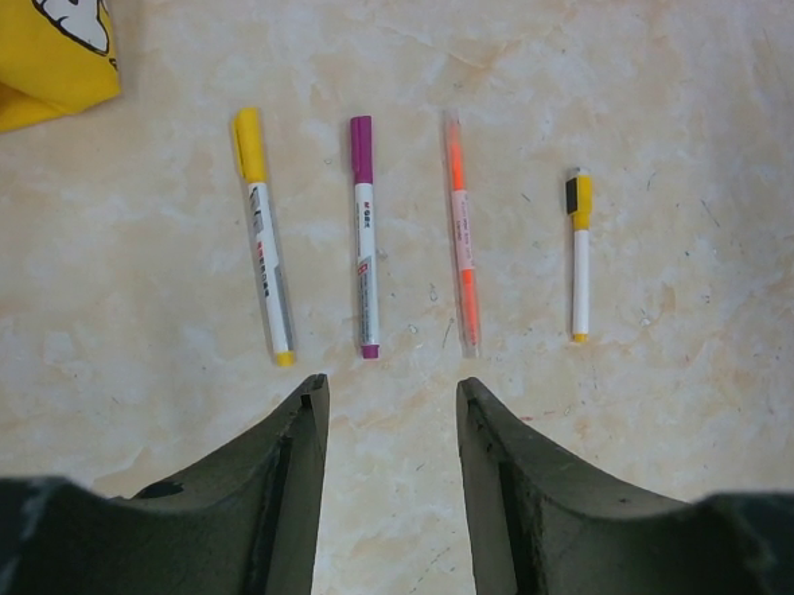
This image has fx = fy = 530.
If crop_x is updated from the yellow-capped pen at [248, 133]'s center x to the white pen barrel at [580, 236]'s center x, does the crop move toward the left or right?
right
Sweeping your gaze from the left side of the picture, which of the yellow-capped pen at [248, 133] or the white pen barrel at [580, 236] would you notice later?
the white pen barrel
